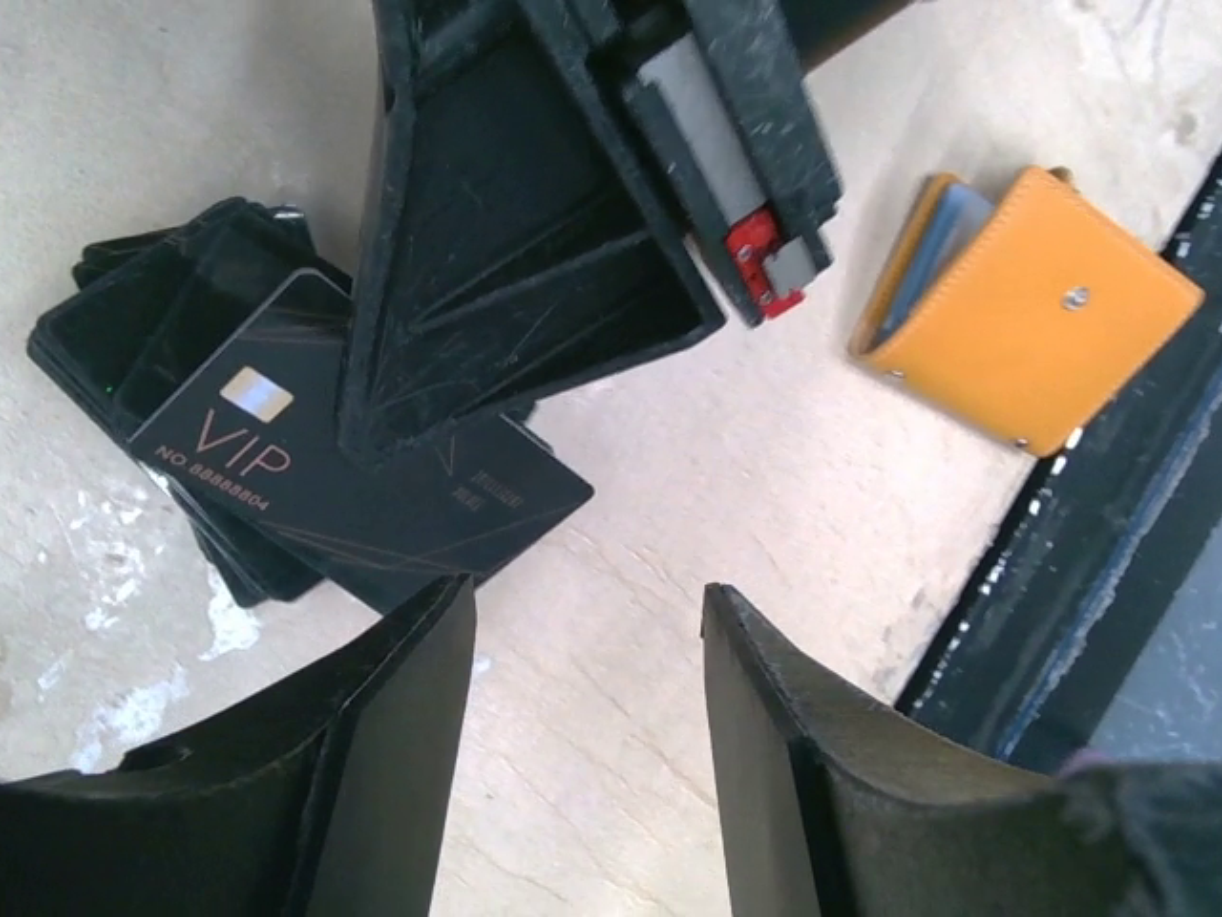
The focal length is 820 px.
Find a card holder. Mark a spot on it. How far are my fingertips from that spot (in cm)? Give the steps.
Where the fingertips would meet: pixel (585, 601), depth ≈ 14.8 cm
Card holder: pixel (1024, 310), depth ≈ 28.0 cm
Ahead = object depth - fingertip depth = 28.0 - 14.8 = 13.2 cm
Right of the fingertips ≈ 14.4 cm
Down from the fingertips ≈ -7.8 cm
Distance = √(ahead² + right² + down²) = √(13.2² + 14.4² + (-7.8)²) = 21.0 cm
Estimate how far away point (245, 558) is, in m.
0.202
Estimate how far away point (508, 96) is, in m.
0.124
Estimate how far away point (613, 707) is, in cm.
29.0
